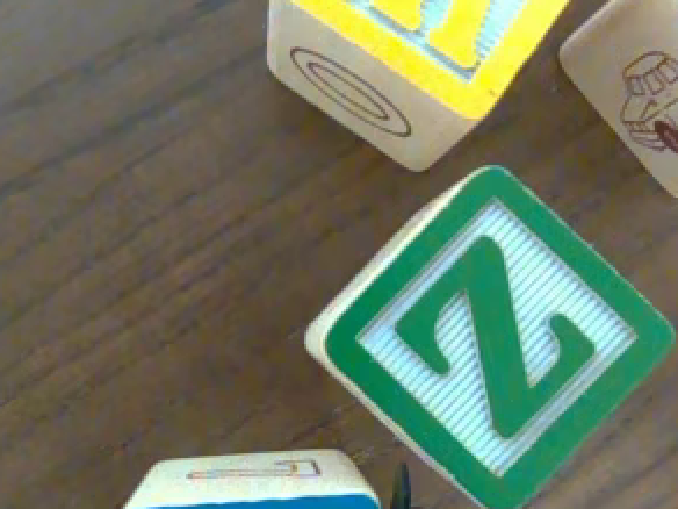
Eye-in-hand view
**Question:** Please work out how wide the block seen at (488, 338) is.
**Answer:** 3.1 centimeters

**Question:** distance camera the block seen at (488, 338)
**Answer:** 8.5 centimeters

